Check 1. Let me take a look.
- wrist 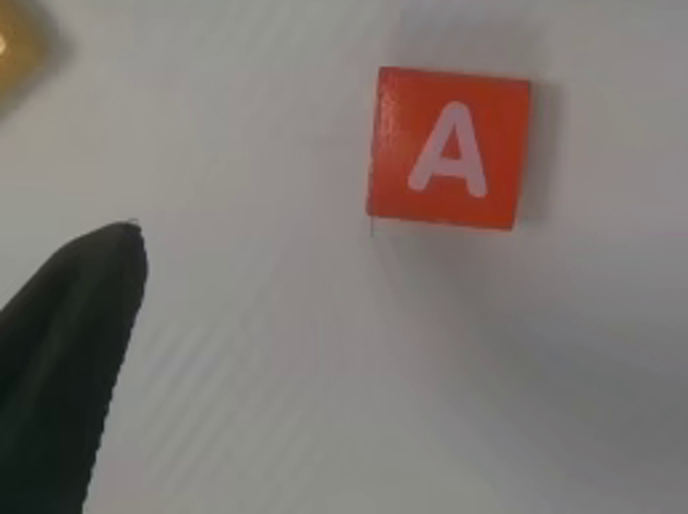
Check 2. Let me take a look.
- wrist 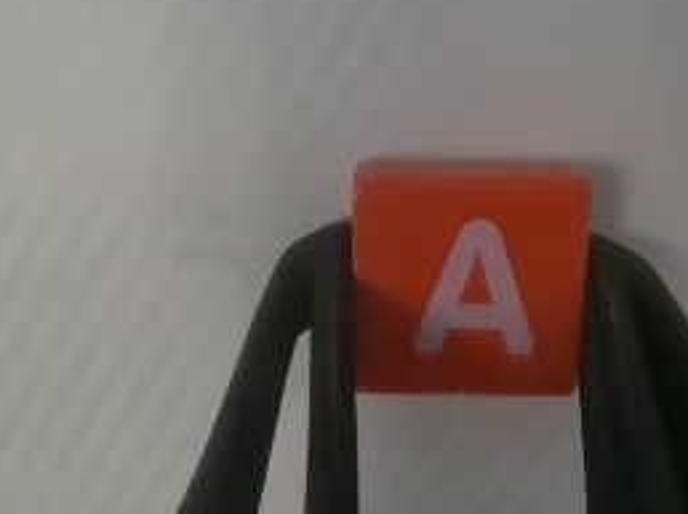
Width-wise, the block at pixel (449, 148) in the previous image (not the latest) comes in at 0.029 meters.
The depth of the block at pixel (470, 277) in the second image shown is 0.112 meters.
